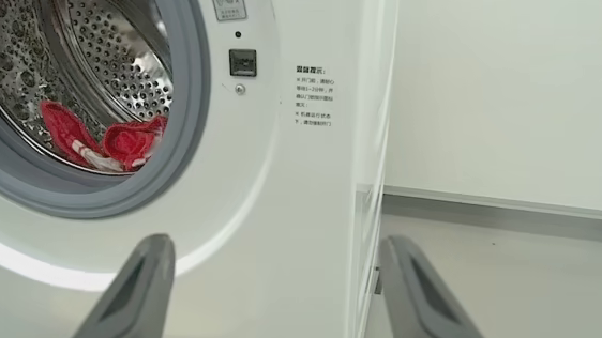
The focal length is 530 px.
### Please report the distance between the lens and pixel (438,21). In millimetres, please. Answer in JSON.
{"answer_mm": 866}

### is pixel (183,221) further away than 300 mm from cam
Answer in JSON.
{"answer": true}

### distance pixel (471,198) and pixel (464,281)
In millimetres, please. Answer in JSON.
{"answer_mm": 185}

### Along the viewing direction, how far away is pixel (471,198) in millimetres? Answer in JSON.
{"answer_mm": 1006}

